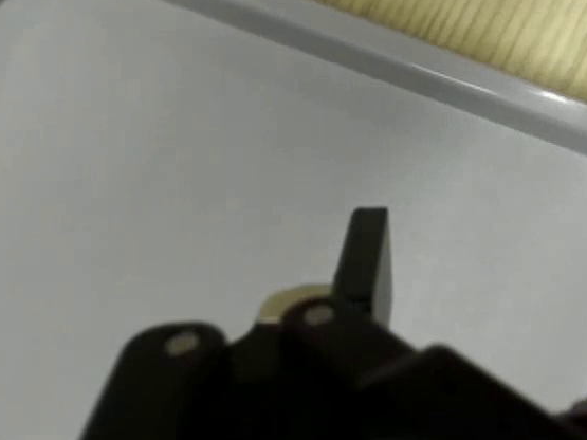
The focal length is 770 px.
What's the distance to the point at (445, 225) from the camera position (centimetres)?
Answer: 30.2
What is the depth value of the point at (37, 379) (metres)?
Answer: 0.343
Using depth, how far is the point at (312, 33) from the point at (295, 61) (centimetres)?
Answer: 1.8
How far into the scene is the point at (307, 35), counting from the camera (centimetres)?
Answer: 28.0
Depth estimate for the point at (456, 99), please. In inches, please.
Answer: 11.1
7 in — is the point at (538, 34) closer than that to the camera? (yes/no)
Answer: no
